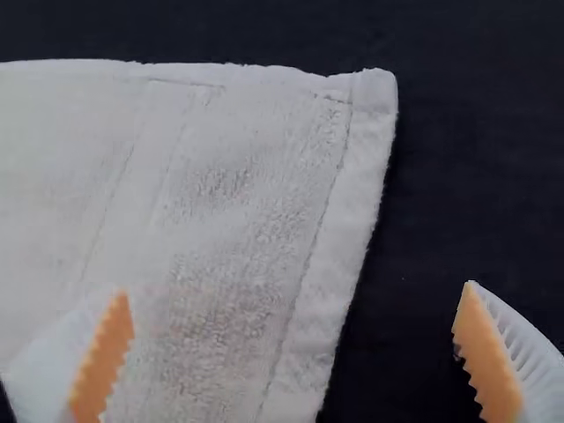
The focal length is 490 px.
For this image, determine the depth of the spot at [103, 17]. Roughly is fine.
20 centimetres
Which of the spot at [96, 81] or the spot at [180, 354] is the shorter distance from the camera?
The spot at [180, 354]
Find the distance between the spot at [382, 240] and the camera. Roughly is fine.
13 centimetres
